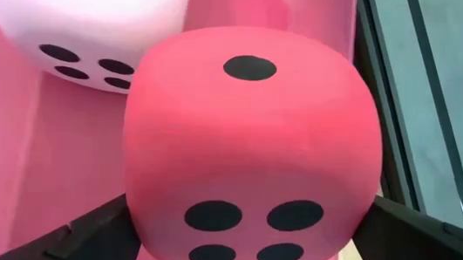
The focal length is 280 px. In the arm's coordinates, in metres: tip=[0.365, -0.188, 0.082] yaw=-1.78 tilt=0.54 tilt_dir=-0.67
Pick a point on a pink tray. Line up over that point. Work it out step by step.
Pink tray: at (32, 126)
Where the gripper would land: (249, 201)
Error right in the picture ~ -0.107 m
Error up in the picture ~ 0.041 m
Picture right, in the arm's axes = (cos(yaw), sin(yaw)) = (cos(-1.78), sin(-1.78)) = (-0.208, -0.978)
Picture up, in the arm's axes = (-sin(yaw), cos(yaw)) = (0.978, -0.208)
Move = error right * picture right + error up * picture up = -0.107 * (-0.208, -0.978) + 0.041 * (0.978, -0.208) = (0.062, 0.096) m
New position = tip + move = (0.365, -0.188) + (0.062, 0.096) = (0.427, -0.092) m
Distance to move = sqrt(0.062**2 + 0.096**2) = 0.114 m
Lined up already (within 0.02 m)? 0.114 >= 0.02, so no
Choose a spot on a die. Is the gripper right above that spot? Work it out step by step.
Die: at (253, 144)
Where the gripper would land: (249, 201)
Error right in the picture ~ -0.013 m
Error up in the picture ~ 0.016 m
Picture right, in the arm's axes = (cos(yaw), sin(yaw)) = (cos(-1.78), sin(-1.78)) = (-0.208, -0.978)
Picture up, in the arm's axes = (-sin(yaw), cos(yaw)) = (0.978, -0.208)
Move = error right * picture right + error up * picture up = -0.013 * (-0.208, -0.978) + 0.016 * (0.978, -0.208) = (0.018, 0.009) m
New position = tip + move = (0.365, -0.188) + (0.018, 0.009) = (0.383, -0.179) m
Distance to move = sqrt(0.018**2 + 0.009**2) = 0.02012 m
Lined up (within 0.02 m)? 0.02012 >= 0.02, so no
